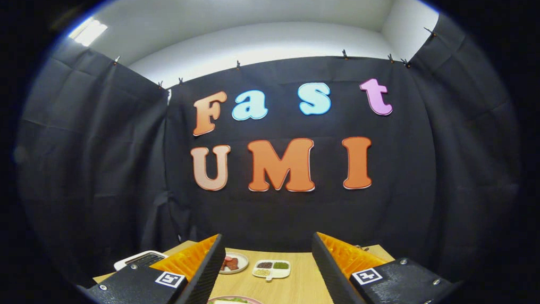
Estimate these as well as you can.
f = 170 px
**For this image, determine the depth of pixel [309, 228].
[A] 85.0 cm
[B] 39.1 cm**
[A]

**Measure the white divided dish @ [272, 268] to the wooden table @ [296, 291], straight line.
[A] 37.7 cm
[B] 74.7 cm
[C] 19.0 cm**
[C]

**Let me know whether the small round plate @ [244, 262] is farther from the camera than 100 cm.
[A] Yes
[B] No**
[B]

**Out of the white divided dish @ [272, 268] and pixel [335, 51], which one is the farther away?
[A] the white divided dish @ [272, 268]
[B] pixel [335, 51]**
[B]

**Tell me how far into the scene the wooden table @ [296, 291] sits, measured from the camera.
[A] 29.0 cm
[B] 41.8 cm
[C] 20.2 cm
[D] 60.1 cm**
[B]

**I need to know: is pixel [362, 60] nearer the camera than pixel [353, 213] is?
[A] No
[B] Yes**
[A]

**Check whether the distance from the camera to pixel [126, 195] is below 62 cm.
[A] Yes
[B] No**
[B]

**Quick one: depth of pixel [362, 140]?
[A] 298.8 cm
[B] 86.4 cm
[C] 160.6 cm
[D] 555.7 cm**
[B]

